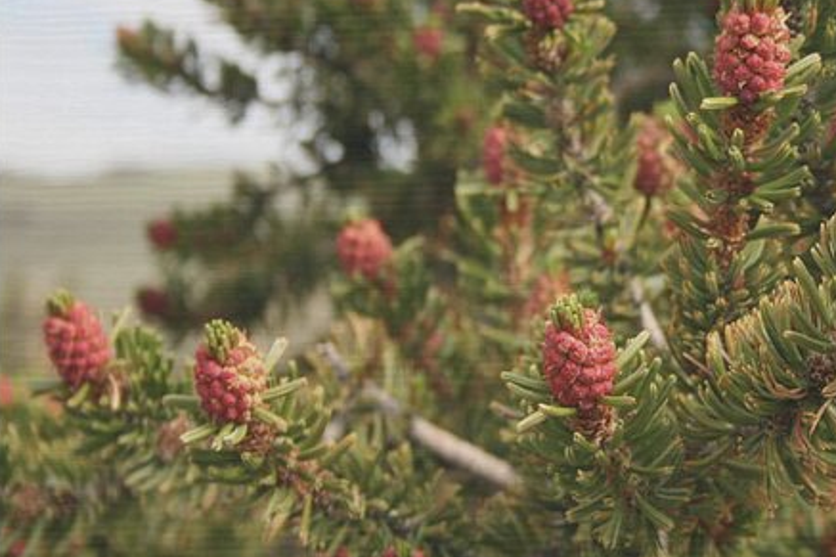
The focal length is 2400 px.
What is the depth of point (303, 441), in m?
0.647
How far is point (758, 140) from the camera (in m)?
0.600
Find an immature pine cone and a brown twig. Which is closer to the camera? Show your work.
Immature pine cone: pixel (752, 44), depth ≈ 58.5 cm
Brown twig: pixel (429, 431), depth ≈ 75.3 cm
Comparison: 58.5 < 75.3
Closer: immature pine cone
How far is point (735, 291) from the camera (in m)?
0.617
